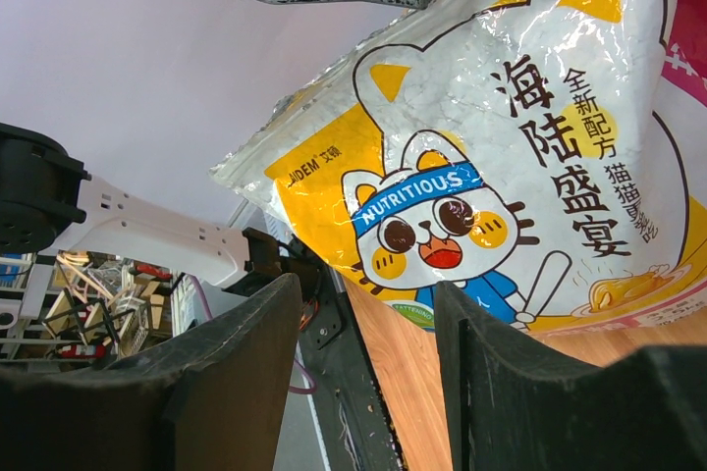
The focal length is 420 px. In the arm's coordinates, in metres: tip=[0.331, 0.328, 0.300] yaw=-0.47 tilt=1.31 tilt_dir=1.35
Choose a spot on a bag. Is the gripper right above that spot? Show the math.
Bag: pixel (516, 156)
Going straight down, the gripper lands at: (547, 321)
Gap right in the image ≈ 0.028 m, after correcting for the viewing angle (in raw pixels, the point is left of the landing spot)
Gap up in the image ≈ 0.070 m
Image right, in the arm's axes = (cos(yaw), sin(yaw)) = (cos(-0.47), sin(-0.47)) = (0.892, -0.453)
Image up, in the arm's axes = (-sin(yaw), cos(yaw)) = (0.453, 0.892)
Move = gap right × image right + gap up × image up = 0.028 × (0.892, -0.453) + 0.070 × (0.453, 0.892) = (0.057, 0.050) m
New position = tip + move = (0.331, 0.328) + (0.057, 0.050) = (0.388, 0.378) m
Length of the move = √(0.057² + 0.050²) = 0.076 m
Lined up (within 0.02 m)? 0.076 ≥ 0.02, so no
